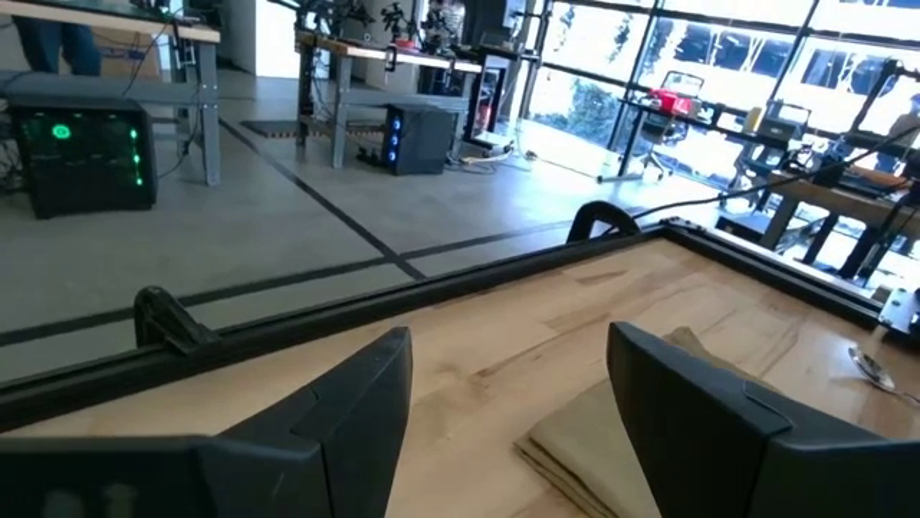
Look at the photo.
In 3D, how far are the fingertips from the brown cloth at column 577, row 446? approx. 227 mm
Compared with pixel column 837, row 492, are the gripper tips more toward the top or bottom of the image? top
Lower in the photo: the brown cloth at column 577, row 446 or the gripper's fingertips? the brown cloth at column 577, row 446
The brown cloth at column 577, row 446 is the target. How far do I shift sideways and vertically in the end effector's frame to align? 63 mm right; 160 mm down
